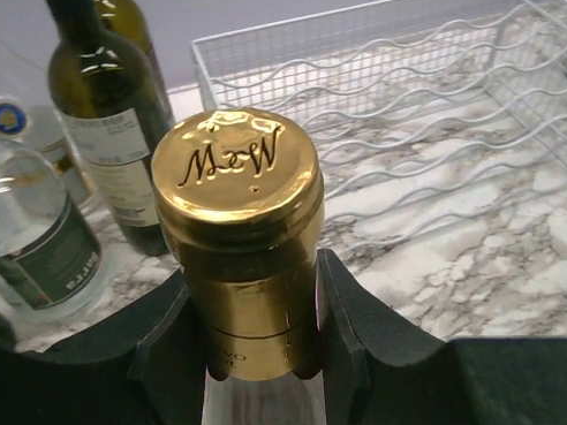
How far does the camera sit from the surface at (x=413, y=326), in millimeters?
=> ~84mm.
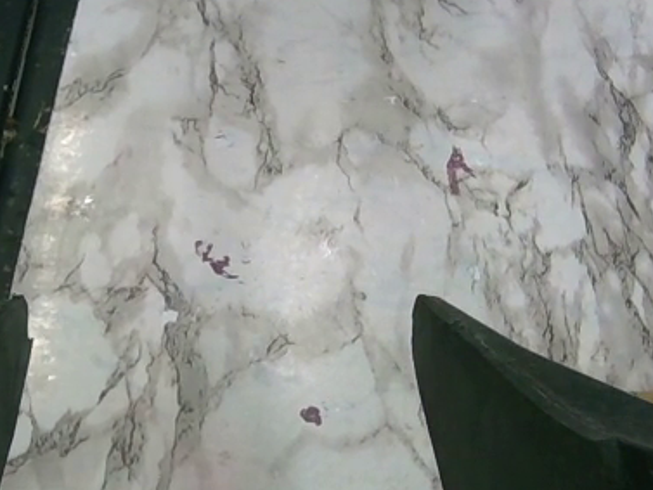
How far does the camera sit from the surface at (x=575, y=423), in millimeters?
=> ~83mm.
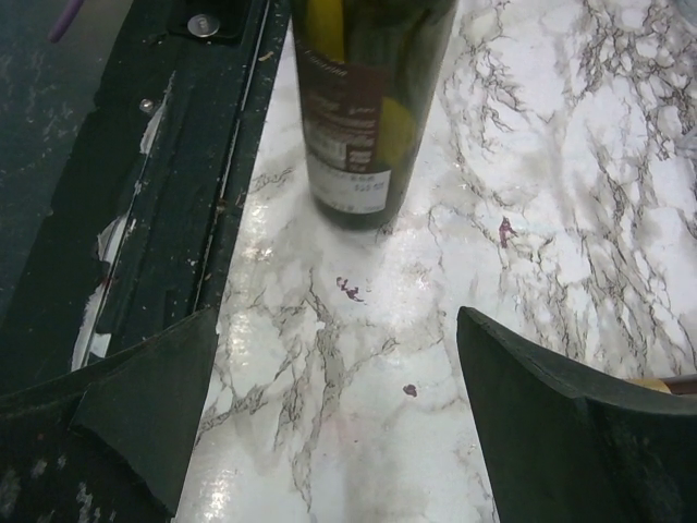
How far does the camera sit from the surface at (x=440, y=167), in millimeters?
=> ~360mm.
